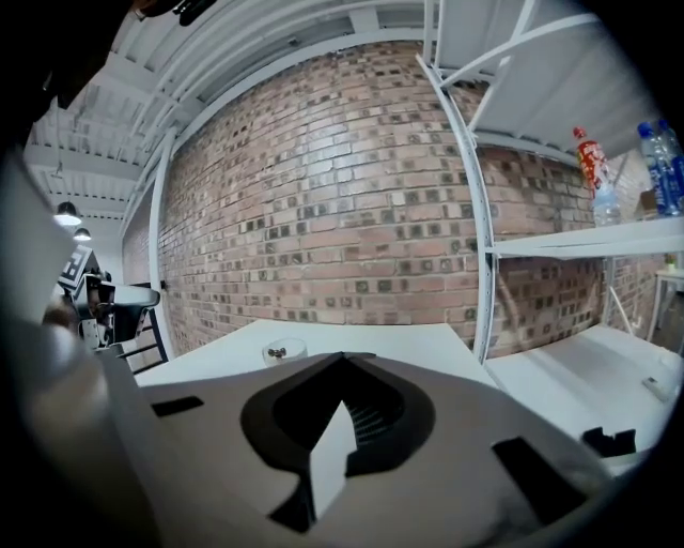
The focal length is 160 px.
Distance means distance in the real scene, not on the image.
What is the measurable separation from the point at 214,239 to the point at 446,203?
117.6cm

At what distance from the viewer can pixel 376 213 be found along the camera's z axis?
554mm

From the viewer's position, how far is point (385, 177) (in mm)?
533

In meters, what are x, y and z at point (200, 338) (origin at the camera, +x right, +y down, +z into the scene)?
(-1.109, 0.518, 0.962)

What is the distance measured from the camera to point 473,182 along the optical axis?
16.05 inches

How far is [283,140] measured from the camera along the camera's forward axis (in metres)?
0.637

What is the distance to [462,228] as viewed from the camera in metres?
0.475

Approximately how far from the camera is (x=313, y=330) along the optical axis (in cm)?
59.1

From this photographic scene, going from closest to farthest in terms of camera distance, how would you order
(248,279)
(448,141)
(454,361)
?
(454,361) → (448,141) → (248,279)

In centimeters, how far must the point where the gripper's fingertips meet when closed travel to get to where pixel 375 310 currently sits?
50.0

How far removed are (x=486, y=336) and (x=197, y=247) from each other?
161.2cm

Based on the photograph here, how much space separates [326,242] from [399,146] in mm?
473

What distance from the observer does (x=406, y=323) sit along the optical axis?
55.4cm

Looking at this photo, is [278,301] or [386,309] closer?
[386,309]

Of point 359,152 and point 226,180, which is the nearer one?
point 359,152

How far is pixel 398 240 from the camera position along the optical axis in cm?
54.1

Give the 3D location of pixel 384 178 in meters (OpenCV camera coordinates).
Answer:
(0.152, -0.345, 0.534)

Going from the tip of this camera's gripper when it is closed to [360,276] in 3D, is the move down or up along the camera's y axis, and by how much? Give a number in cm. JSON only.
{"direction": "up", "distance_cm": 3.7}

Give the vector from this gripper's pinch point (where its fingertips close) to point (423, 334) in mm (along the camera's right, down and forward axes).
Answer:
(267, 147, 362)

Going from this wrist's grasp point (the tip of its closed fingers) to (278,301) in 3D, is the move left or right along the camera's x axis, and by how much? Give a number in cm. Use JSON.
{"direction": "left", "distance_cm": 28.4}

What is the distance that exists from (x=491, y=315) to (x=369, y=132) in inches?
32.25

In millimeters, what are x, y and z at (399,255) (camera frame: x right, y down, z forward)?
(197, -59, 544)

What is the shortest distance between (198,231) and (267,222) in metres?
0.664

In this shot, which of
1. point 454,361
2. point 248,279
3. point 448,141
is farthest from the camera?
point 248,279

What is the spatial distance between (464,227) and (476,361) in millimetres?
424

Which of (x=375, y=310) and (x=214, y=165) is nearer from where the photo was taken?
(x=375, y=310)

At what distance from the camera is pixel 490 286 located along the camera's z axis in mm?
419
